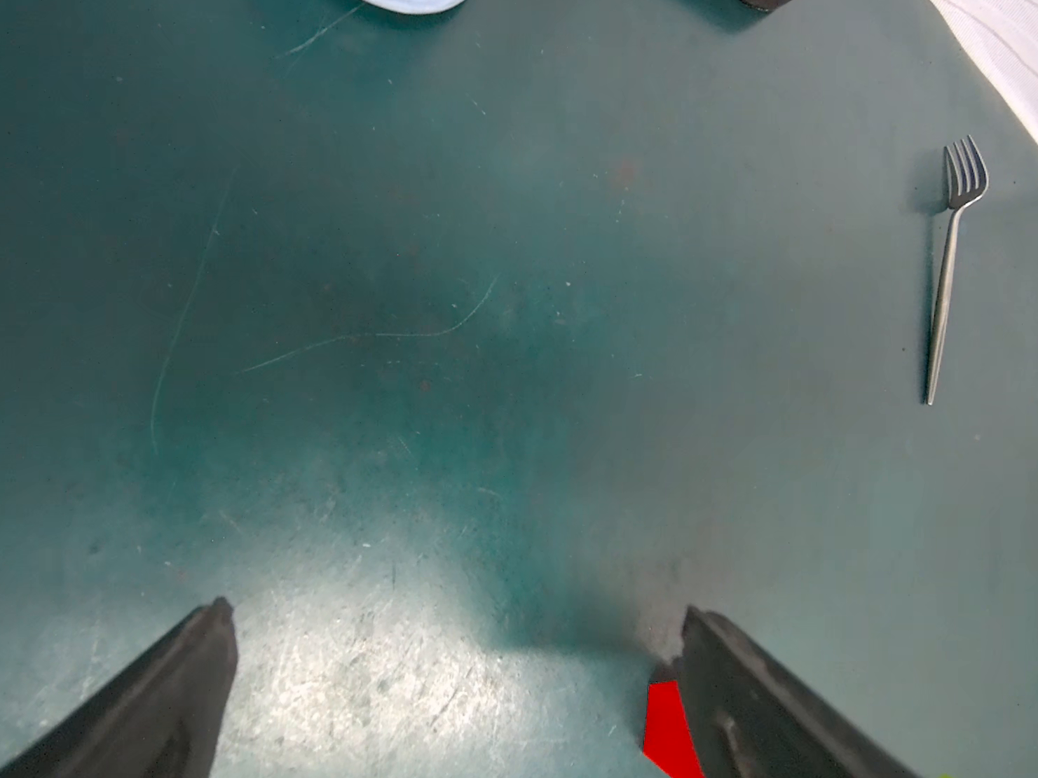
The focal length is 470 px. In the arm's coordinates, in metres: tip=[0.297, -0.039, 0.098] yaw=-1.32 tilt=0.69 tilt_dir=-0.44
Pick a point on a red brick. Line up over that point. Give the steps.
Red brick: pixel (670, 731)
Where the gripper would land: (348, 532)
Gap right in the image: about 0.151 m
Gap up in the image: about -0.104 m
Image right, in the arm's axes = (cos(yaw), sin(yaw)) = (cos(-1.32), sin(-1.32)) = (0.248, -0.969)
Image up, in the arm's axes = (-sin(yaw), cos(yaw)) = (0.969, 0.248)
Move = gap right * image right + gap up * image up = 0.151 * (0.248, -0.969) + (-0.104) * (0.969, 0.248) = (-0.063, -0.172) m
New position = tip + move = (0.297, -0.039) + (-0.063, -0.172) = (0.234, -0.211) m
Length of the move = sqrt((-0.063)^2 + (-0.172)^2) = 0.183 m
Already lined up (within 0.02 m)? 0.183 >= 0.02, so no
